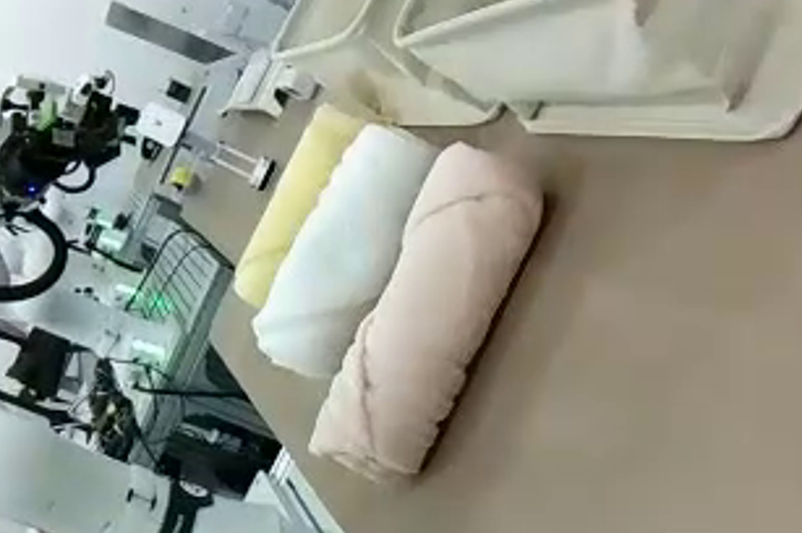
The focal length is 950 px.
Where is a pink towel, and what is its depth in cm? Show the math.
Pixel: (429, 343)
Edges: (358, 471), (506, 156)
Apparent size = √((506 − 358)² + (471 − 156)²) = 348 px
Actual size ≈ 21.4 cm
Depth = focal length × actual size ÷ apparent size = 950 × 21.4 ÷ 348 = 58.4 cm
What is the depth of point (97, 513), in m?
1.017
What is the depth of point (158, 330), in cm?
226.7
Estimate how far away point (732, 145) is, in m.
0.451
